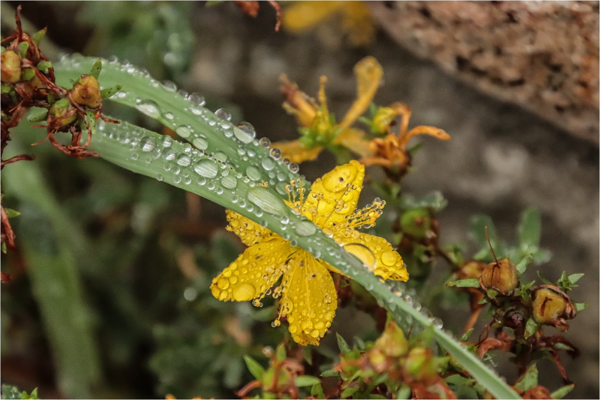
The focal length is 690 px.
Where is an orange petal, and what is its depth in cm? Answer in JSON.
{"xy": [363, 88], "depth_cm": 11.5}
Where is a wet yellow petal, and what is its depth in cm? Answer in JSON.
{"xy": [307, 299], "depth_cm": 8.8}
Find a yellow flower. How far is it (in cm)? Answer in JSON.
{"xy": [301, 263], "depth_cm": 9.0}
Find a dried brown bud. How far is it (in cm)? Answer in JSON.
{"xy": [552, 307], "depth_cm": 8.4}
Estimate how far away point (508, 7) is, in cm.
11.1
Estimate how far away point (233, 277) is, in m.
0.086
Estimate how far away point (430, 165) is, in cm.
14.9
